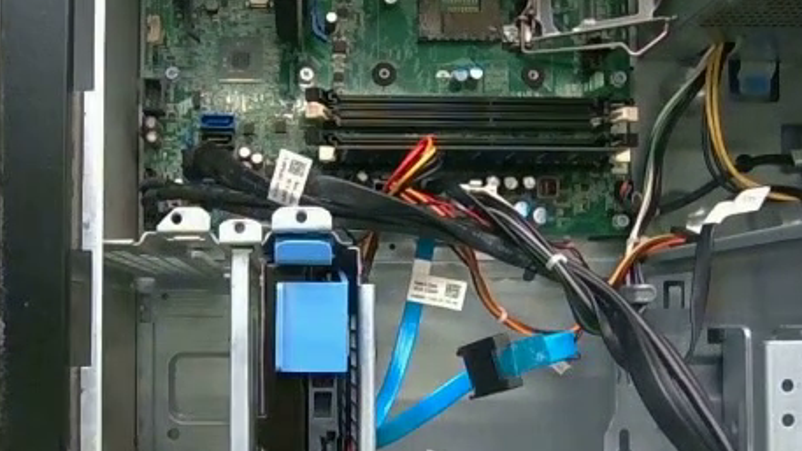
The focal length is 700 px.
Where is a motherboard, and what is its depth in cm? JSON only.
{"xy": [336, 18], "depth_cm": 33.8}
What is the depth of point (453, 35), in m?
0.344
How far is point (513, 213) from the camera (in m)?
0.290
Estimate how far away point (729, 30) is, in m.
0.322
